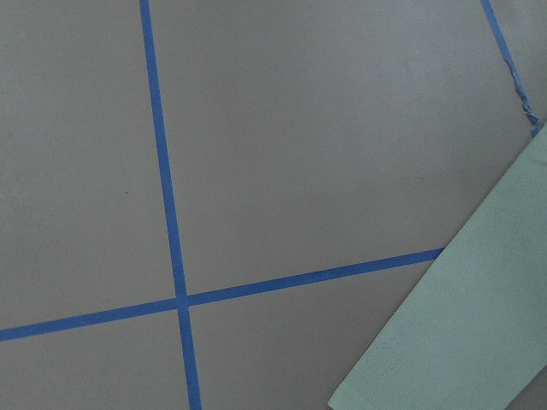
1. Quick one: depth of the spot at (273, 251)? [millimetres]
385 mm.
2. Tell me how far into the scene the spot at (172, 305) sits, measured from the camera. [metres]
0.367 m.
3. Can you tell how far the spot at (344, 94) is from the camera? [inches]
17.0 in.
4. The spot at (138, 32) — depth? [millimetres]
435 mm.
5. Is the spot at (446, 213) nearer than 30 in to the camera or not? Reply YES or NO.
YES.
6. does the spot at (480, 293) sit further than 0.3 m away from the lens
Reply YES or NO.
YES.
